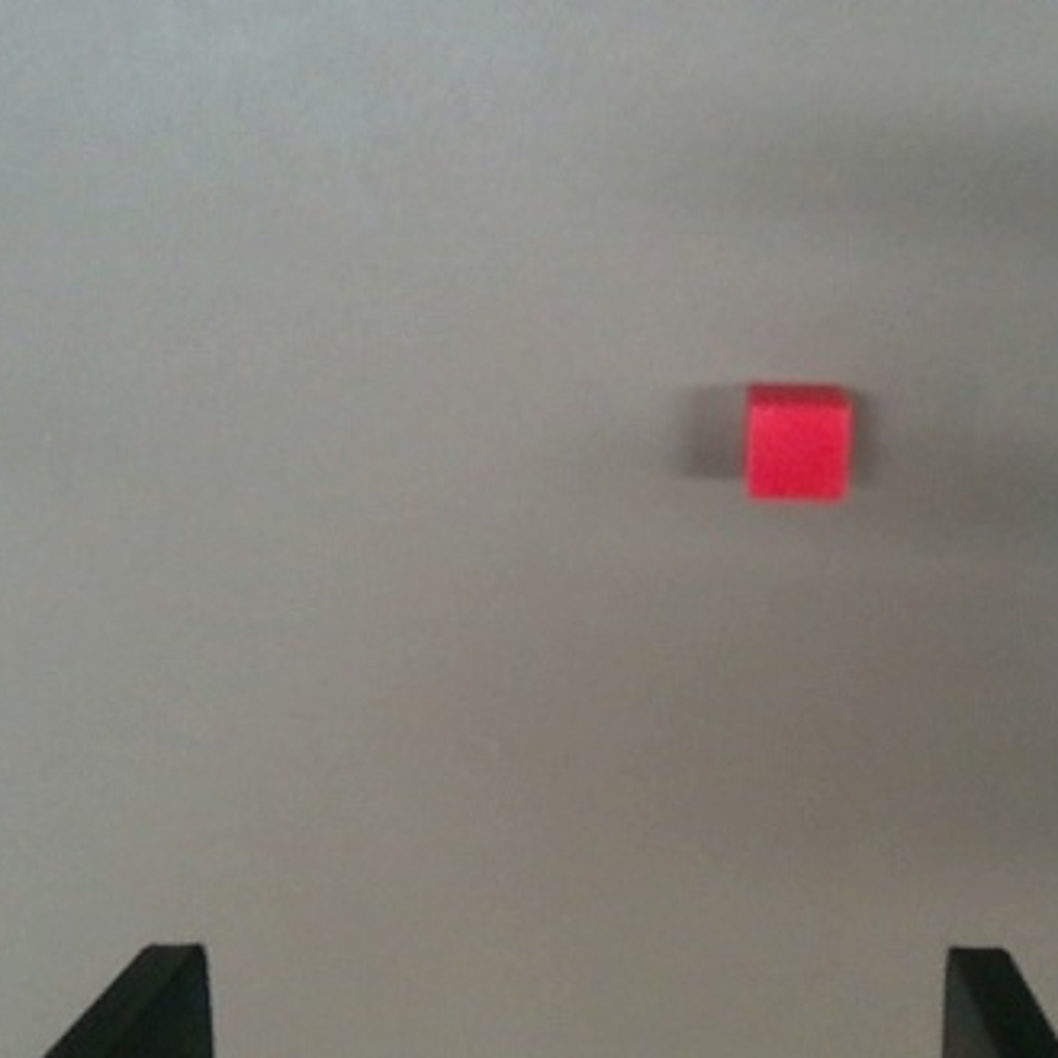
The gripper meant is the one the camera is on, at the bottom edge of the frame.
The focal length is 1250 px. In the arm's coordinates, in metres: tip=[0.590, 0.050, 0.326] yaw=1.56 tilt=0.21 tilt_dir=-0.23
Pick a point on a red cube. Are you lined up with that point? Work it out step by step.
Red cube: pixel (795, 416)
Spot straight below the gripper: (669, 475)
Gap right in the picture ≈ 0.046 m
Gap up in the picture ≈ 0.028 m
Picture right, in the arm's axes = (cos(yaw), sin(yaw)) = (cos(1.56), sin(1.56)) = (0.011, 1.000)
Picture up, in the arm's axes = (-sin(yaw), cos(yaw)) = (-1.000, 0.011)
Move = gap right × picture right + gap up × picture up = 0.046 × (0.011, 1.000) + 0.028 × (-1.000, 0.011) = (-0.027, 0.046) m
New position = tip + move = (0.590, 0.050) + (-0.027, 0.046) = (0.563, 0.096) m
Distance to move = √((-0.027)² + 0.046²) = 0.053 m
Lined up (within 0.02 m)? 0.053 ≥ 0.02, so no
